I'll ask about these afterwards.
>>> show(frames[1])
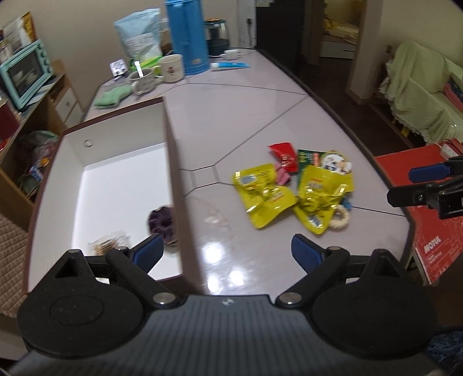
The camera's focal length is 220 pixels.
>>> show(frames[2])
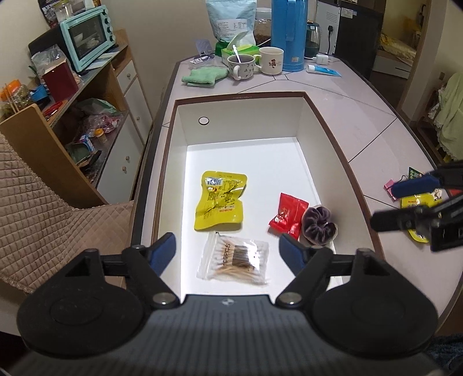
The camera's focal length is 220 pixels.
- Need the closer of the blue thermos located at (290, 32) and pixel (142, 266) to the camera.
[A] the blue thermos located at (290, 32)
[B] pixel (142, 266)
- [B] pixel (142, 266)
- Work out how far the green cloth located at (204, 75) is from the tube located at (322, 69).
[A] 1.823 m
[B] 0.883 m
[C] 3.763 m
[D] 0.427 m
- [D] 0.427 m
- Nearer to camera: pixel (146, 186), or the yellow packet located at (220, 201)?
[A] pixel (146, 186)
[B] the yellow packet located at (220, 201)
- [B] the yellow packet located at (220, 201)
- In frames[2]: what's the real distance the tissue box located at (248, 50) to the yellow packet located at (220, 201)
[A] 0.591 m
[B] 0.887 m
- [A] 0.591 m
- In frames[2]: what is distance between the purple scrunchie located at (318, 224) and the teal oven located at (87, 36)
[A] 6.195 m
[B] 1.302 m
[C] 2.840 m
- [B] 1.302 m
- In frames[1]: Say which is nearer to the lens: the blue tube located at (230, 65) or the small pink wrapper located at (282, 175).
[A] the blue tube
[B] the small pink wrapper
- [B] the small pink wrapper
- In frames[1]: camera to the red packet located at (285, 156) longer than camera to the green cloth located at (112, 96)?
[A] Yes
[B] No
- [B] No
